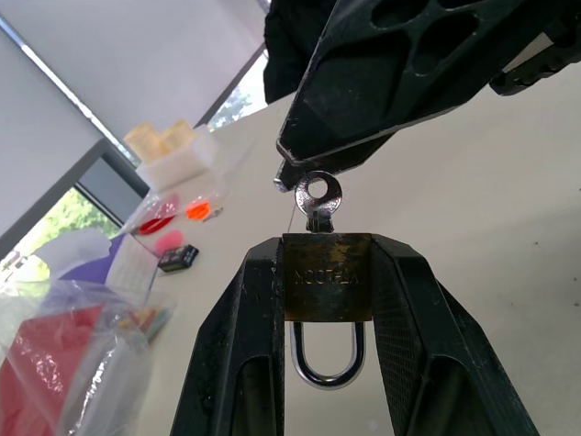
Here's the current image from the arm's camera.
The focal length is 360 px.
Q1. Q: distance between the brass padlock seen at column 326, row 278 and the small silver key seen at column 318, row 197?
A1. About 2.7 cm.

Q2. Q: distance between the point at column 337, row 256 and the point at column 150, row 230?
A2. About 54.1 cm.

Q3. Q: distance between the point at column 402, row 267 and the point at column 173, row 285?
A3. About 38.5 cm.

Q4. Q: distance between the point at column 336, row 60 and the point at column 409, row 90?
A4. About 1.5 cm.

